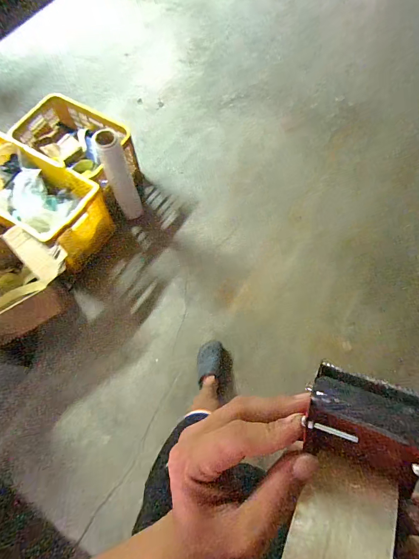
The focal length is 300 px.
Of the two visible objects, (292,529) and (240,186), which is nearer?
(292,529)

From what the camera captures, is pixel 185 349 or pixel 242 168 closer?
pixel 185 349

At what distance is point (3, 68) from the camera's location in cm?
198.9

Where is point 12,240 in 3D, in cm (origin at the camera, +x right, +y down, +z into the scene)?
(-78.0, -15.6, 118.5)

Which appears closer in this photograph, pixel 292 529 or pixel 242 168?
pixel 292 529

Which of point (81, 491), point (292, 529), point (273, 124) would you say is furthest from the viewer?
point (273, 124)

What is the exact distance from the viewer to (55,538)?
117.0 centimetres

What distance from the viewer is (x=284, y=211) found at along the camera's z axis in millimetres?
1680

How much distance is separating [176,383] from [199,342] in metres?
0.215

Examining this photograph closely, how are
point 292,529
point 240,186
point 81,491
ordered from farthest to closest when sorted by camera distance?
point 240,186 > point 81,491 > point 292,529

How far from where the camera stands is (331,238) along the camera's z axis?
4.993 feet

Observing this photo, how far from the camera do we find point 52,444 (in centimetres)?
126.5

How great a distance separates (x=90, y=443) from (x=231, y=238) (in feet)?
3.834

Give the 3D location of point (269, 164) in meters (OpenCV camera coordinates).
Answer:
(0.372, -0.711, 1.852)

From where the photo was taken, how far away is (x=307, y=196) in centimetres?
172.4

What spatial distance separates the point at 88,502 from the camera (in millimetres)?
1223

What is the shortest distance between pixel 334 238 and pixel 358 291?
0.289 m

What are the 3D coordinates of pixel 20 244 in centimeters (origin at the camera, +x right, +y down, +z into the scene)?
(-75.1, -13.7, 118.8)

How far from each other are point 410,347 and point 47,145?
2.010 metres

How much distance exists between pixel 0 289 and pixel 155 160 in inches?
42.25

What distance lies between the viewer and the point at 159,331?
4.661 ft

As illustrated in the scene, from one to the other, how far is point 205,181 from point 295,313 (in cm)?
90.4

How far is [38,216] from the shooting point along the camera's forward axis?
1.311m
